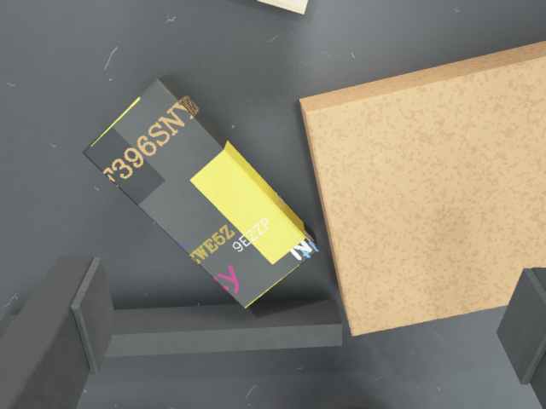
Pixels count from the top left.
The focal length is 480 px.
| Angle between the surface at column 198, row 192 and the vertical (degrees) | 90 |
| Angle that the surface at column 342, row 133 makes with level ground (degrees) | 0 |
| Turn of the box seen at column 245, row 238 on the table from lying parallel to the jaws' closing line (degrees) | 47 |
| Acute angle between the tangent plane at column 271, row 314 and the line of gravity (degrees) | 0 |
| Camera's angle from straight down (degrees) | 20 |
